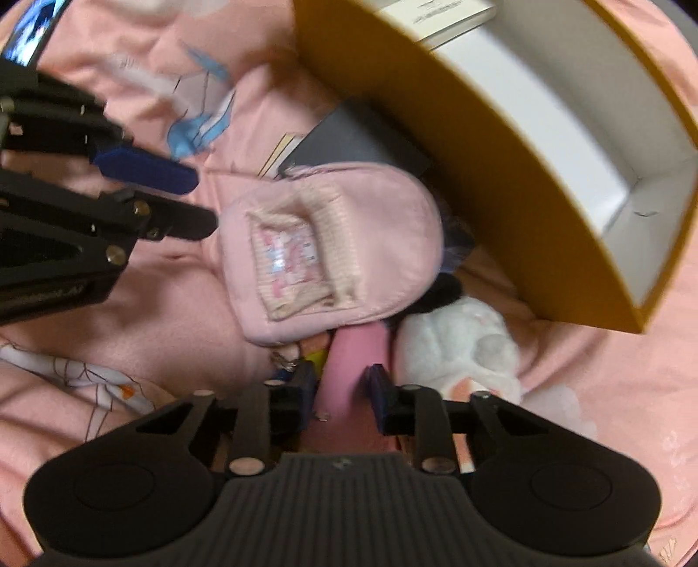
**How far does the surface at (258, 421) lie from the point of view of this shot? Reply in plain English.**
Along the camera's viewing axis, the surface at (258, 421) is 7.3 cm out.

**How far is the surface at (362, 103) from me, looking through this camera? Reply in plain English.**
The image puts the surface at (362, 103) at a depth of 19.7 cm.

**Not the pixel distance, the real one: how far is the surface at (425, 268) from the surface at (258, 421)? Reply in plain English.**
Measured in 3D, the distance from the surface at (425, 268) to the surface at (258, 421) is 12.1 cm.

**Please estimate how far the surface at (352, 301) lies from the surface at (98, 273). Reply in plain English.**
The straight-line distance between the surface at (352, 301) and the surface at (98, 273) is 12.3 cm.

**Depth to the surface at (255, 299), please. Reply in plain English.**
The depth of the surface at (255, 299) is 18.6 cm.

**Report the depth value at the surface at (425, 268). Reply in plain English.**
The distance from the camera to the surface at (425, 268) is 16.8 cm.

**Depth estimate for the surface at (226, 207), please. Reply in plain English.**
The surface at (226, 207) is at a depth of 20.2 cm.

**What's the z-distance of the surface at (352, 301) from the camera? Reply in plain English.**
From the lens, the surface at (352, 301) is about 17.4 cm away.

